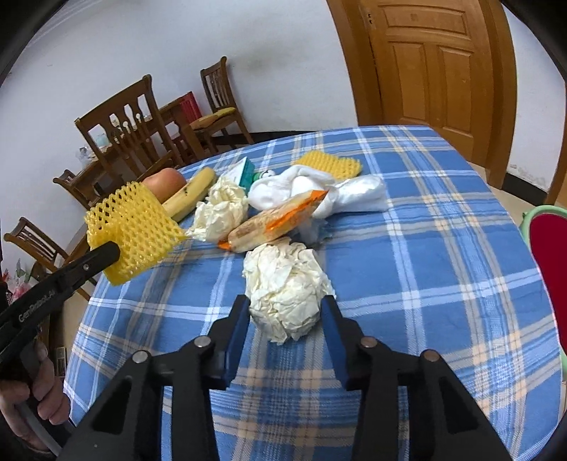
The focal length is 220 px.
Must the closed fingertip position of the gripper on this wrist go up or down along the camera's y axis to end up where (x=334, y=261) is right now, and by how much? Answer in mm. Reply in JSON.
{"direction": "up", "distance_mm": 25}

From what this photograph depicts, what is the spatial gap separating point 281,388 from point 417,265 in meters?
0.13

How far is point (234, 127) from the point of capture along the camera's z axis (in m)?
1.83

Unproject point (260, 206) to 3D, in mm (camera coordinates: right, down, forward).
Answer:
(-20, -35, 187)

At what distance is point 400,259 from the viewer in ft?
0.49

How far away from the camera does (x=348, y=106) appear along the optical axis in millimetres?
1126

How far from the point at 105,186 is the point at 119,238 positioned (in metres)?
2.25

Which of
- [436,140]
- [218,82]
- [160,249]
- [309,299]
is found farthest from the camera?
[218,82]

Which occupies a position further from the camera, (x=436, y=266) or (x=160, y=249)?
(x=160, y=249)

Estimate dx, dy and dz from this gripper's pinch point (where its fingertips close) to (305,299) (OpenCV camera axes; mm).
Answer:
(10, -8, -15)

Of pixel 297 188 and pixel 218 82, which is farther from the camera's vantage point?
pixel 218 82

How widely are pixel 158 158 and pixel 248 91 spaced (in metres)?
1.05

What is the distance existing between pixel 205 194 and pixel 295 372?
0.842 feet

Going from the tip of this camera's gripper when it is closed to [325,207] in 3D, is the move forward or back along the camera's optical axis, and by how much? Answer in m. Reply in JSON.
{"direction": "forward", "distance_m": 0.033}

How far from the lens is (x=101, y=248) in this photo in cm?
13.0

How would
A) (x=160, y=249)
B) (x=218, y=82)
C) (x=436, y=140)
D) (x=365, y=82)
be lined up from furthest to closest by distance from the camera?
(x=218, y=82)
(x=365, y=82)
(x=436, y=140)
(x=160, y=249)

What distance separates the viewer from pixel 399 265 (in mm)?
146

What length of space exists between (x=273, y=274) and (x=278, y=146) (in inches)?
11.39

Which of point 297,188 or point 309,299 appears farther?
point 297,188

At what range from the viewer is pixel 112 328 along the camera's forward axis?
0.602 feet

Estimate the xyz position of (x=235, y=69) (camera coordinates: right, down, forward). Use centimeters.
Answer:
(-39.0, -143.1, 129.4)

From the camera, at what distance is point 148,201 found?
17.5 centimetres

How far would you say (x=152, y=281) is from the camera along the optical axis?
21.4 centimetres

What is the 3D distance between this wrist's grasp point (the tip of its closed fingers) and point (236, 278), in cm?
6.9

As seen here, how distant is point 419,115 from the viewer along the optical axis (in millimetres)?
1023

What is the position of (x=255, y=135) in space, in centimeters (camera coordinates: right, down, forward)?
(-26.5, -103.5, 182.9)

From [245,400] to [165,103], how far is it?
3.08m
